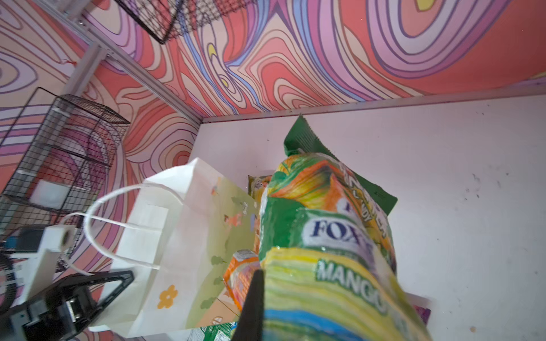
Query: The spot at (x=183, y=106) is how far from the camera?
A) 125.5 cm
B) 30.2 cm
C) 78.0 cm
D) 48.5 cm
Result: C
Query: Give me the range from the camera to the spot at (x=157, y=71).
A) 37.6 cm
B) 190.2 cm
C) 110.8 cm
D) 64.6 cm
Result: D
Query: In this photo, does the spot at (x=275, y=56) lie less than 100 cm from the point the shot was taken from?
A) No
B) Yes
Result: B
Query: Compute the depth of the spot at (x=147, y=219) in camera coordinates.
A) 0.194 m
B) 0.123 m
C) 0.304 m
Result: C
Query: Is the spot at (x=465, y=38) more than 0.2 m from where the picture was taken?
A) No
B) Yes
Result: B
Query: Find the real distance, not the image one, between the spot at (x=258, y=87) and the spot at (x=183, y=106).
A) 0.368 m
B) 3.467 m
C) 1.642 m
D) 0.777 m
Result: A
